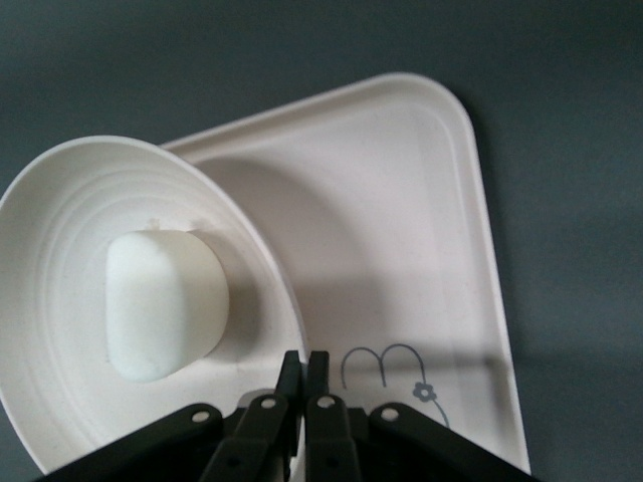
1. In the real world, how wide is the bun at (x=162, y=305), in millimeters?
51
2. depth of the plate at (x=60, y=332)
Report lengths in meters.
0.215
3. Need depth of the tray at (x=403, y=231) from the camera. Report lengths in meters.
0.174
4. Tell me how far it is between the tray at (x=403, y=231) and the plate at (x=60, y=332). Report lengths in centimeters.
19.5
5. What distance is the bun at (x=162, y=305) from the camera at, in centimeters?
14.9
